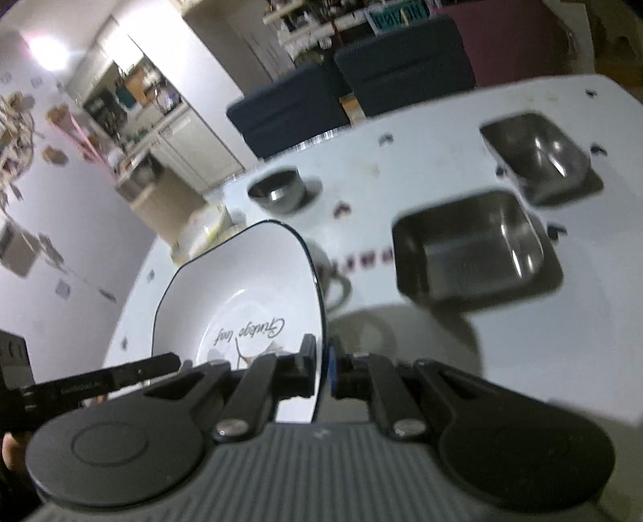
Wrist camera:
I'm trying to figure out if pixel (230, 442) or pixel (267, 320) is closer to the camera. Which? Pixel (230, 442), I think.
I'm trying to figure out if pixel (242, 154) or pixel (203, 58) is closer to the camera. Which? Pixel (203, 58), I think.
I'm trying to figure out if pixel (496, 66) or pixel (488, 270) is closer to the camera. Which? Pixel (488, 270), I think.
